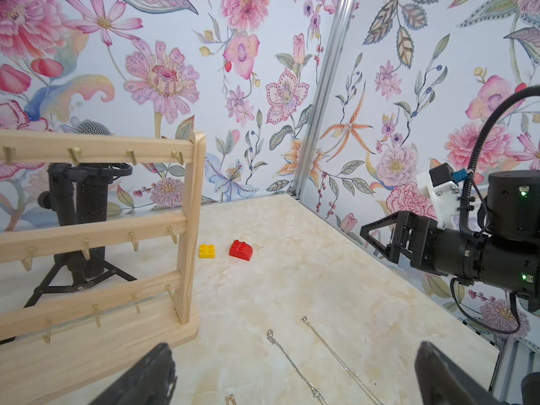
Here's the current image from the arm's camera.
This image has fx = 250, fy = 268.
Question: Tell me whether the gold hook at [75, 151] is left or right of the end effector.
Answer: Left.

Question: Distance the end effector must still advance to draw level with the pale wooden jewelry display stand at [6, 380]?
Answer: 0.107 meters.

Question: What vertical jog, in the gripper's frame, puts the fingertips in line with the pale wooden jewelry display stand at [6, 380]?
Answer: Down 0.189 meters.

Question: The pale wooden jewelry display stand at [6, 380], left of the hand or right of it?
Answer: Left.

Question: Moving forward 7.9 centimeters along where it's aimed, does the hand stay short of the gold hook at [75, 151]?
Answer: Yep.

